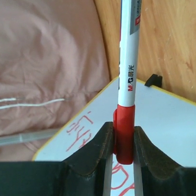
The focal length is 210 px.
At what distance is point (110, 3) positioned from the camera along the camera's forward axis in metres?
0.539

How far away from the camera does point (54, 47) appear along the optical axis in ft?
1.702

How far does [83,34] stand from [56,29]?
70mm

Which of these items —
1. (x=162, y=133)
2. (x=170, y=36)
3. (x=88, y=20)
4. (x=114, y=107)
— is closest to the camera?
(x=162, y=133)

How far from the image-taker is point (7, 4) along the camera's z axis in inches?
17.99

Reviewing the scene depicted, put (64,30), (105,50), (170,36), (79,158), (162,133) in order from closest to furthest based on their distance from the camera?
(79,158), (162,133), (170,36), (64,30), (105,50)

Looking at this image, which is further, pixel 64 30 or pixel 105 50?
pixel 105 50

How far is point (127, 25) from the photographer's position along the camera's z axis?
0.102 m

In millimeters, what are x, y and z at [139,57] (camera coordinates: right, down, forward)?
(96, -92, 463)

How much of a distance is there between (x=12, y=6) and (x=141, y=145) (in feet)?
1.535

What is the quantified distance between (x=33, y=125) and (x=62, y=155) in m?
0.171

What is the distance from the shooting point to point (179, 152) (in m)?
0.271

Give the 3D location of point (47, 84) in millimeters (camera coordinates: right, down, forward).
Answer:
(-122, -32, 531)

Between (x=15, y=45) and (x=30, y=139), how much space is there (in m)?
0.226

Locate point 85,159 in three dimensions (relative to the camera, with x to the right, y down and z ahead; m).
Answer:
(-0.005, 0.023, 0.080)

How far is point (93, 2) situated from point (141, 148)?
58.8cm

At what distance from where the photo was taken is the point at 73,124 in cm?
46.1

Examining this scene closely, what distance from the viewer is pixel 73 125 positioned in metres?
0.457

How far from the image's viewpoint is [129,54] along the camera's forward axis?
0.107 meters

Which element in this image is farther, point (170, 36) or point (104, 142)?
point (170, 36)

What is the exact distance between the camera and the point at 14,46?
1.566 ft

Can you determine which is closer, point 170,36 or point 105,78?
point 170,36

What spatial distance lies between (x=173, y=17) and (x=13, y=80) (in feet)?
1.209
